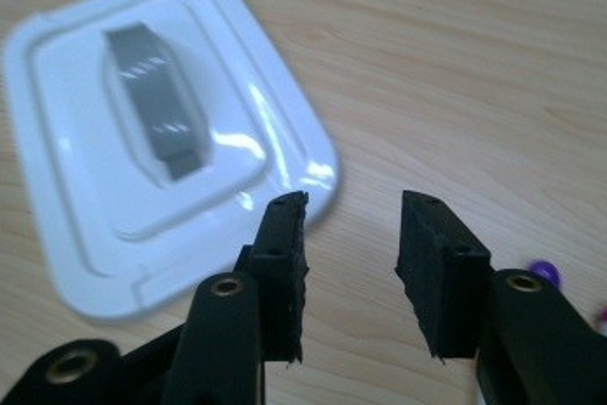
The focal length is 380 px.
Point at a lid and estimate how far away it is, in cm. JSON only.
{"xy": [128, 161], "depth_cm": 22.4}
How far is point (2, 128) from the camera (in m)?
0.251
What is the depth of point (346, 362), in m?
0.185
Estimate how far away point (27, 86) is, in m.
0.250
